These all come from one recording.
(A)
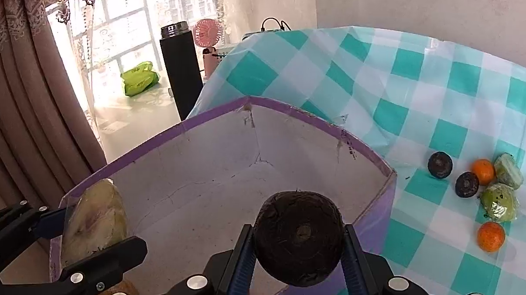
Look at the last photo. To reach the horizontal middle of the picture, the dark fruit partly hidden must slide left.
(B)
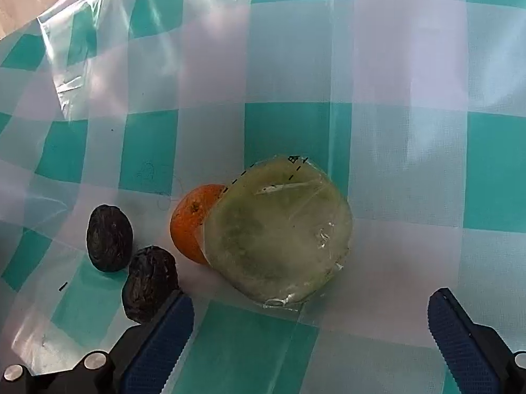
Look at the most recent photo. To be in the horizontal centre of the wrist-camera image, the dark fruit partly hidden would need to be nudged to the right.
